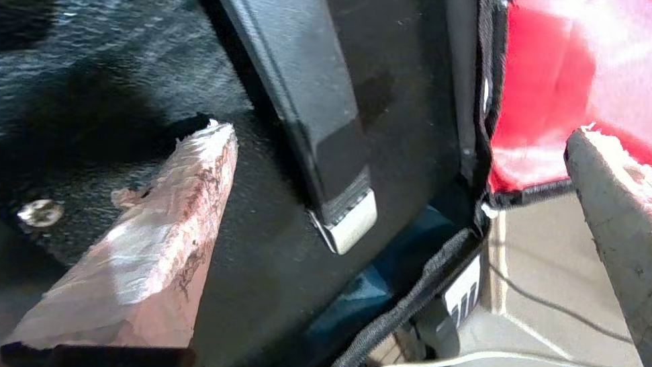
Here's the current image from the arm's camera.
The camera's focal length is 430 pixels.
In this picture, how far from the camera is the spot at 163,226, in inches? 3.4 inches
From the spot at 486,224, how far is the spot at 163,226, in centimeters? 22.2 centimeters
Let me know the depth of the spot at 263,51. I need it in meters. 0.132 meters
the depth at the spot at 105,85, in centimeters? 12.3 centimeters
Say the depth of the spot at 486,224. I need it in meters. 0.264 meters
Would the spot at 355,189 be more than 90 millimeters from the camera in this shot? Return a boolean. true
